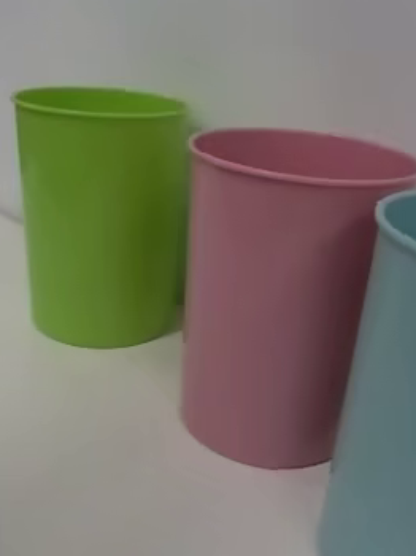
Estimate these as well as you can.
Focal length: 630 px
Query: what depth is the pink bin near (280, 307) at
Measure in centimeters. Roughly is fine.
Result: roughly 41 cm
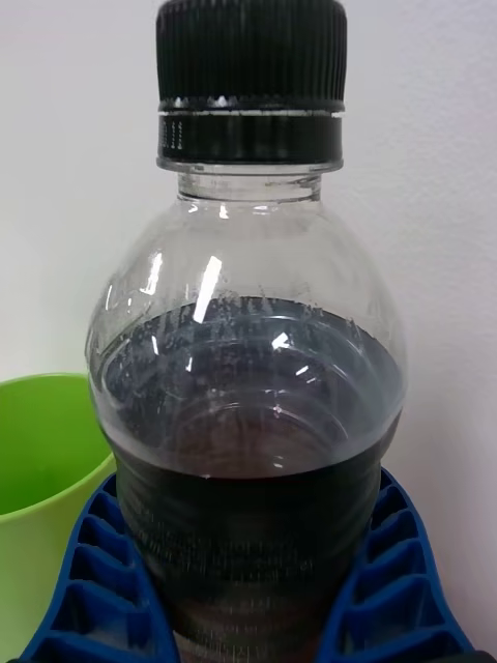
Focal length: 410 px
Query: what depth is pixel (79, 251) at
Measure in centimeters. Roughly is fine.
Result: roughly 33 cm
